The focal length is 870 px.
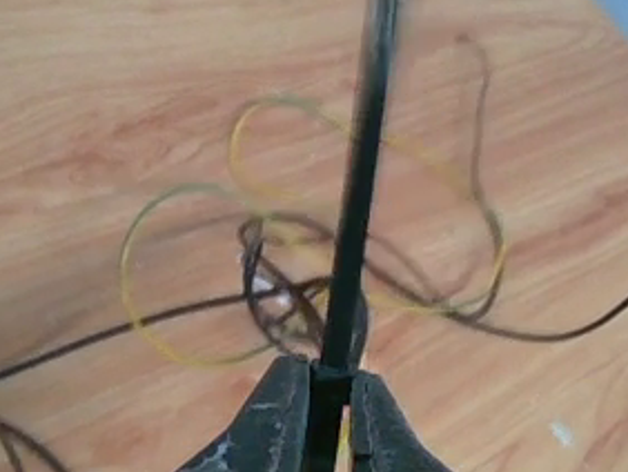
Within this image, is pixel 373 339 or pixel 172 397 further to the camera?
pixel 373 339

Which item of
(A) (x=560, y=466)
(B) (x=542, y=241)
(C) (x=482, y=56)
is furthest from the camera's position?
(C) (x=482, y=56)

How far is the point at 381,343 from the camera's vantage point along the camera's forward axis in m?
0.344

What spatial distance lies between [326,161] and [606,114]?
0.223 m

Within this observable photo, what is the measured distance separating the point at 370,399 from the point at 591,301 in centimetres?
32.0

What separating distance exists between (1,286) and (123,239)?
0.049 metres

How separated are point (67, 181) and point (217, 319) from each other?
7.5 cm

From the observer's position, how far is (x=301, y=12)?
1.454 ft

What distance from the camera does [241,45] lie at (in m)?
0.408

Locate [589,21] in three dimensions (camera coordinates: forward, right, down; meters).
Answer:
(0.583, 0.184, -0.143)

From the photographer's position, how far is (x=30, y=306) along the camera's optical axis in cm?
28.6

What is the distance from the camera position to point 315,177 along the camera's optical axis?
15.02 inches

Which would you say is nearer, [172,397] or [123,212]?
[172,397]

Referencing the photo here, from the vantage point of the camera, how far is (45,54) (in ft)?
1.152

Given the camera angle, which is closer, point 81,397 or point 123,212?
point 81,397

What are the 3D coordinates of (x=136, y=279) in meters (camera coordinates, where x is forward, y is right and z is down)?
(0.311, -0.063, 0.016)

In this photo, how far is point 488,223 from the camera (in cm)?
41.7

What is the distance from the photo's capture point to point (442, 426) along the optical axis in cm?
33.4

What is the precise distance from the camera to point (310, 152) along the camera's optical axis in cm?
38.8

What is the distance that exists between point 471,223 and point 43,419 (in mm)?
222

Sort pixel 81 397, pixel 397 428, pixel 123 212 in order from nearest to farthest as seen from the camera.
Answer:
pixel 397 428 → pixel 81 397 → pixel 123 212

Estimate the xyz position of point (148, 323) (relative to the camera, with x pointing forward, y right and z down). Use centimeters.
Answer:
(30.2, -5.7, 3.1)
